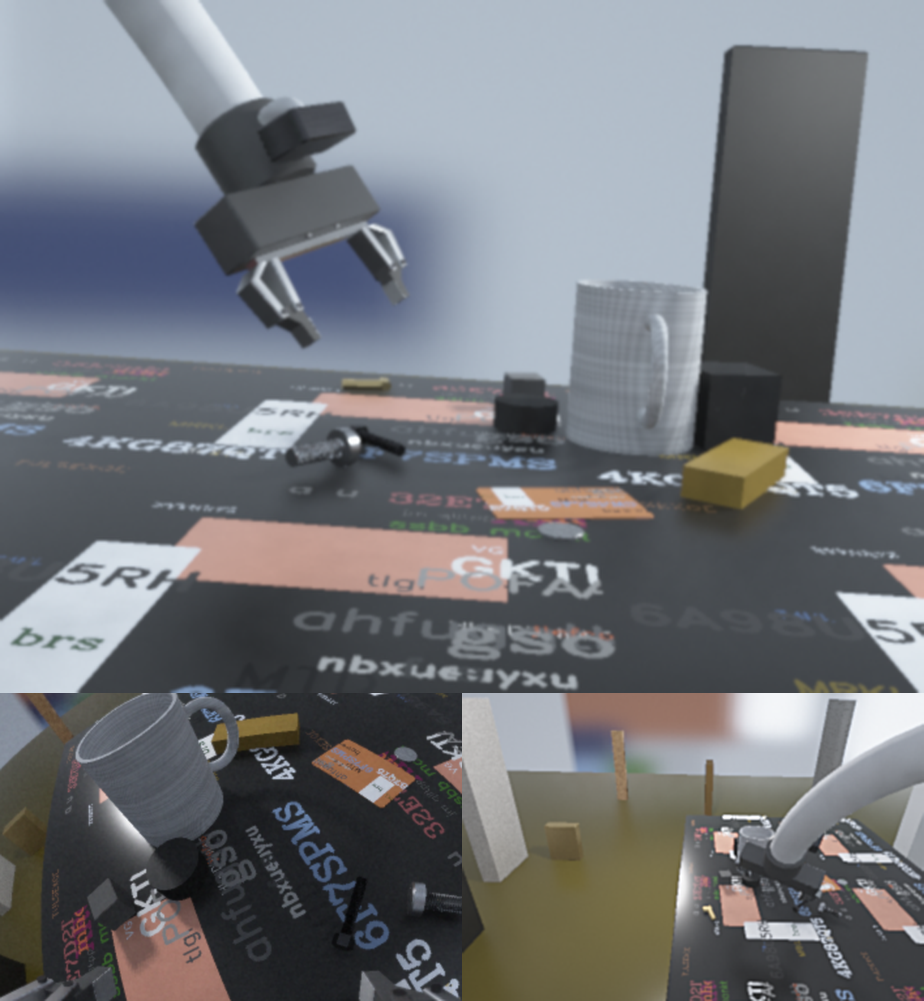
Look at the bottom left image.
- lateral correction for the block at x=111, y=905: Left
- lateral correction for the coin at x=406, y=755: Right
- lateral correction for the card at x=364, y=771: Right
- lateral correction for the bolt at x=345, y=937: Right
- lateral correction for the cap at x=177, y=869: Left
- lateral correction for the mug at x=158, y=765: Left
